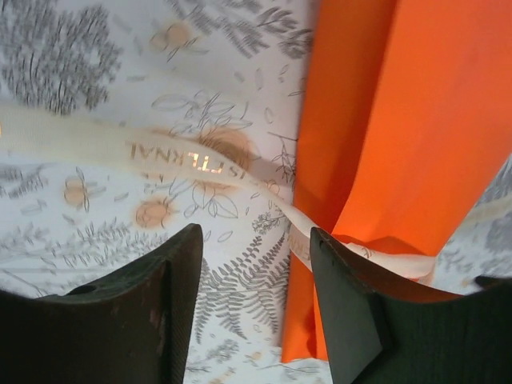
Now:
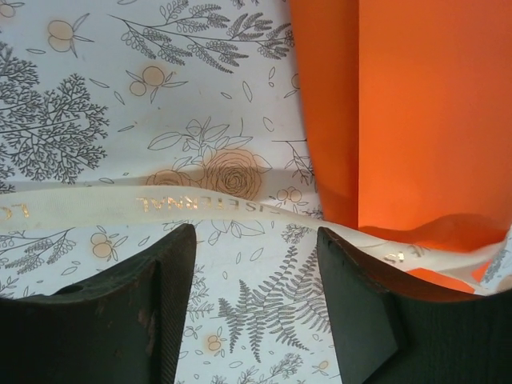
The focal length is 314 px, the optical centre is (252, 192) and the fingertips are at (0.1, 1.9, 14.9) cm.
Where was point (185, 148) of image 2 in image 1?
[188, 115]
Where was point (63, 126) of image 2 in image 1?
[71, 55]
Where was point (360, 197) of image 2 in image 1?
[346, 205]
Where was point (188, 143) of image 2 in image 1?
[192, 111]
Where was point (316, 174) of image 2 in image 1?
[297, 173]
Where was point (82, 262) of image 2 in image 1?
[49, 204]
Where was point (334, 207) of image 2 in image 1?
[307, 208]
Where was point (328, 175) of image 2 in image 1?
[309, 177]
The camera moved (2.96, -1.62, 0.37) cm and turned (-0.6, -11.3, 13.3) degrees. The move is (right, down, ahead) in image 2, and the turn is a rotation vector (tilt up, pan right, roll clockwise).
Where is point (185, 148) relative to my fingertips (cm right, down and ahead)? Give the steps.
Match in image 1: (188, 115)
Lens distortion: small
Corrected for the turn = (188, 115) rotated by (0.6, 11.3, -13.3) degrees = (234, 123)
Disparity in x = 234 - 185 = 49 px
Pixels from centre = 234 - 252 = -18 px
Depth = (focal length * move right - pixels from centre * move ahead) / disparity = (314 * 2.96 - (-18) * 0.37) / 49 = (929.44 - (-6.66)) / 49 = 936.1 / 49 = 19.1 cm
Right of the camera = (x - centre x) * depth / focal length = (185 - 252) * 19.1 / 314 = -4.1 cm
Down from the camera = (y - centre y) * depth / focal length = (148 - 192) * 19.1 / 314 = -2.7 cm
From the fingertips = (right, down, depth) - fingertips = (-4.1, -2.7, 19.1) - (0.1, 1.9, 14.9) = (-4.2, -4.6, 4.2) cm
Between the fingers? no
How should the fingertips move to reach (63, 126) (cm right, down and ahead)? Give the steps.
Match in image 1: (71, 55)
Lens distortion: small
Corrected for the turn = (71, 55) rotated by (0.6, 11.3, -13.3) degrees = (121, 99)
Disparity in x = 121 - 63 = 58 px
Pixels from centre = 121 - 252 = -131 px
Depth = (focal length * move right - pixels from centre * move ahead) / disparity = (314 * 2.96 - (-131) * 0.37) / 58 = (929.44 - (-48.47)) / 58 = 977.91 / 58 = 16.9 cm
Right of the camera = (x - centre x) * depth / focal length = (63 - 252) * 16.9 / 314 = -10.2 cm
Down from the camera = (y - centre y) * depth / focal length = (126 - 192) * 16.9 / 314 = -3.6 cm
From the fingertips = (right, down, depth) - fingertips = (-10.2, -3.6, 16.9) - (0.1, 1.9, 14.9) = (-10.3, -5.5, 2.0) cm
Between the fingers? no
